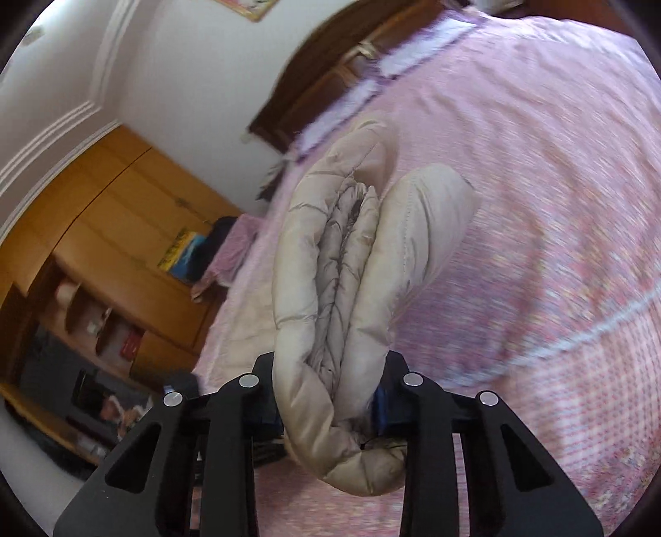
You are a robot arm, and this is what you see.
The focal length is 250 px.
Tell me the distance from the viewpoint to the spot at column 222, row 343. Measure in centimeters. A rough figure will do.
72
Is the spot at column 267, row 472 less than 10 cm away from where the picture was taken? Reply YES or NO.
NO
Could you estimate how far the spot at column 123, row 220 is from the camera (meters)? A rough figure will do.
1.62
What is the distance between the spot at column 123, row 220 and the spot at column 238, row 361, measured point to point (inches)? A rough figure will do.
77
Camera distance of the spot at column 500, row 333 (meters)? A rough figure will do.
0.16
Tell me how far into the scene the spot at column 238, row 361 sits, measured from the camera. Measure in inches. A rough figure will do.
22
